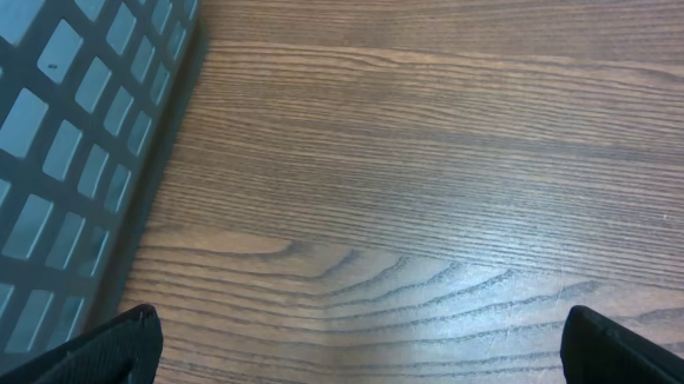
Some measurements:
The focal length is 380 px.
**Camera-wise, the spot at pixel (275,362) or the spot at pixel (251,46), which is closer?
(a) the spot at pixel (275,362) (b) the spot at pixel (251,46)**
(a)

**Of the spot at pixel (593,33) and the spot at pixel (304,341), which is a longer way from the camera?
(a) the spot at pixel (593,33) (b) the spot at pixel (304,341)**
(a)

**Report the depth value at the spot at pixel (682,185).
(a) 136 millimetres (b) 82 millimetres (c) 228 millimetres**
(c)

**What distance separates the spot at pixel (188,196) from the camera?
(a) 133 millimetres (b) 66 millimetres (c) 269 millimetres (d) 544 millimetres**
(c)

**distance camera the spot at pixel (65,132)
(a) 770 millimetres (b) 166 millimetres (c) 358 millimetres (d) 1657 millimetres**
(b)

